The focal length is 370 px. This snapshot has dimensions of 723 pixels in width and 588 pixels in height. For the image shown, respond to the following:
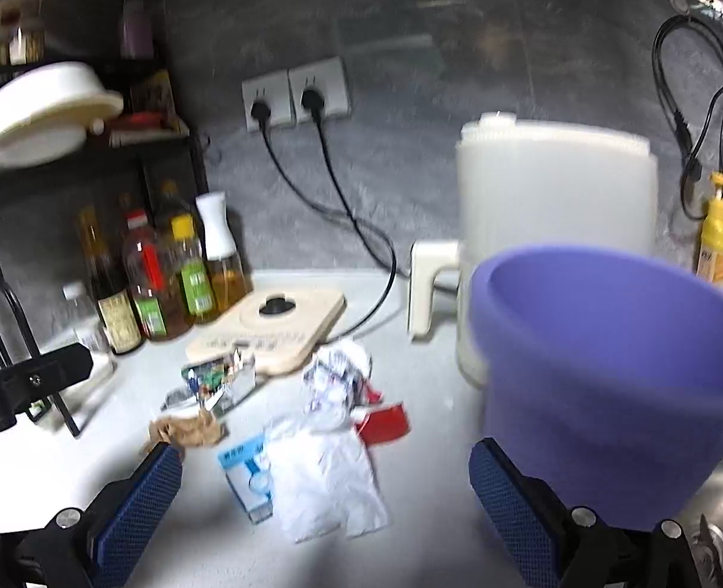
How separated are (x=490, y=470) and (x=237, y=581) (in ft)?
0.66

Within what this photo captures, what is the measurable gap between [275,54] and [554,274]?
0.51 metres

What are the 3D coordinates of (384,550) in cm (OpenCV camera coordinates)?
(2.0, 17.0, 20.1)

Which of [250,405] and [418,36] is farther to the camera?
[418,36]

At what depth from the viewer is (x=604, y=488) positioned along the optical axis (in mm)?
111

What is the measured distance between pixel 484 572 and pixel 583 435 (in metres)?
0.14

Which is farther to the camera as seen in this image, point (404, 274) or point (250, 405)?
point (404, 274)

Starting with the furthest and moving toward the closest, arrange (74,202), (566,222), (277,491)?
(74,202) > (566,222) > (277,491)

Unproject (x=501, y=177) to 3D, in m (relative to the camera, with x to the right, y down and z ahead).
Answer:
(0.113, -0.095, 0.268)

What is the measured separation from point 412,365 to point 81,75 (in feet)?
1.79

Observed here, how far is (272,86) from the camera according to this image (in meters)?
0.49

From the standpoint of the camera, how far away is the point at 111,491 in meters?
0.07

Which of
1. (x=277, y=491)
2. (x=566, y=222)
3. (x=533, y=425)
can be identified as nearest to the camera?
(x=533, y=425)

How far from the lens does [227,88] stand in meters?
0.52

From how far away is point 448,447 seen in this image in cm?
28.9

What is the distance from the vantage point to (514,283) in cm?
22.4

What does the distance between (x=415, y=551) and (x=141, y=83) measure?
802 mm

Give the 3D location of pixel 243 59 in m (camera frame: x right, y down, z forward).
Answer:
(-0.179, -0.397, 0.492)

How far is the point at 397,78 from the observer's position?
452mm

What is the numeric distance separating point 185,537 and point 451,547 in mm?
199

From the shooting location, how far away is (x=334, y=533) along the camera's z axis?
21.7cm

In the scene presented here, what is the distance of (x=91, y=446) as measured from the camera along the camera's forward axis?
11.73 inches

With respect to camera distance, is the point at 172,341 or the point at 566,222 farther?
the point at 172,341
